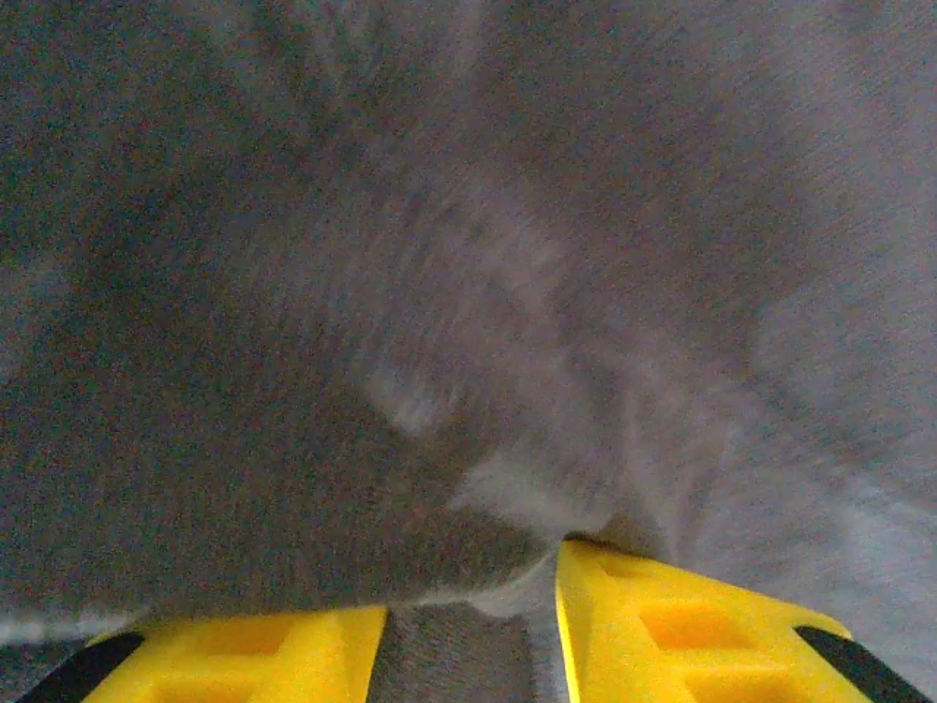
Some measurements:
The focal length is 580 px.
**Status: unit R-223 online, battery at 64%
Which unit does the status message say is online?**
R-223

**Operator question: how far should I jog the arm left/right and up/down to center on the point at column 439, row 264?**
Left: 0.3 cm and up: 5.0 cm.

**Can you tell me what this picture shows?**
It's a dim, slightly blurry close-up of soft, rumpled greyish-brown material filling the view, with the gripper's yellow fingers at the bottom edge.

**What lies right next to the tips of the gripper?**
Soft, rumpled greyish-brown material

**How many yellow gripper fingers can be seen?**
Two

